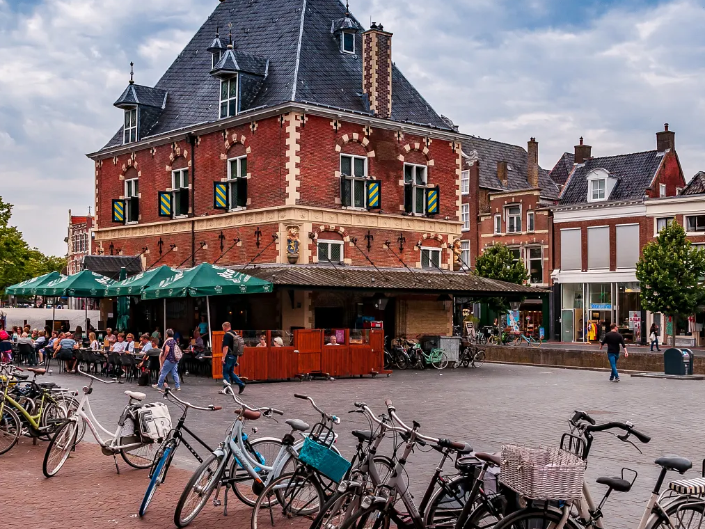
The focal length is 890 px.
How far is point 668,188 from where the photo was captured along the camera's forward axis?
156 ft

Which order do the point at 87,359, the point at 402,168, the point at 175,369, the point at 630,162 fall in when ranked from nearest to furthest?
the point at 175,369, the point at 87,359, the point at 402,168, the point at 630,162

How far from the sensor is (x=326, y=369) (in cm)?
2348

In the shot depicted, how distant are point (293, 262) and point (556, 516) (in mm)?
22581

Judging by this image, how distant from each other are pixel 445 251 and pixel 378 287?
6.49m

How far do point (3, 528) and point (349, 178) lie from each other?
22626mm

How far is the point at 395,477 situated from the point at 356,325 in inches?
878

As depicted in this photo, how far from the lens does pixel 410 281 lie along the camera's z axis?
2857 centimetres

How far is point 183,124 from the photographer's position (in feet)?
106

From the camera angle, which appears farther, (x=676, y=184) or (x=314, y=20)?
(x=676, y=184)

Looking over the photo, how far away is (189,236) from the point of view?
104 ft

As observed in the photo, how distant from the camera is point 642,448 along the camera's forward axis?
12.1 metres

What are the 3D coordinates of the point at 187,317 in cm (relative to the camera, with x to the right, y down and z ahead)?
(-575, 182, 3114)

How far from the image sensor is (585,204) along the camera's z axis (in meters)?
47.6

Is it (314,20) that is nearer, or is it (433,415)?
(433,415)

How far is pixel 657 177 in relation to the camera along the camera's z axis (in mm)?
46445

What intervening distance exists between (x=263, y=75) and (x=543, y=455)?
85.3 feet

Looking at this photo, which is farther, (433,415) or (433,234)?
(433,234)

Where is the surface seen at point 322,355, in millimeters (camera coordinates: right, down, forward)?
(-782, 2366, 23371)

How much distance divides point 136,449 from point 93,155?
28412mm

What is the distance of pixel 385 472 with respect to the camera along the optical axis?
6.31m

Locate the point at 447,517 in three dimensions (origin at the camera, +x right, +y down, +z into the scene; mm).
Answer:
(664, 1760, 6273)

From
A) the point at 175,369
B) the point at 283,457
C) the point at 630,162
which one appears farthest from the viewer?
the point at 630,162
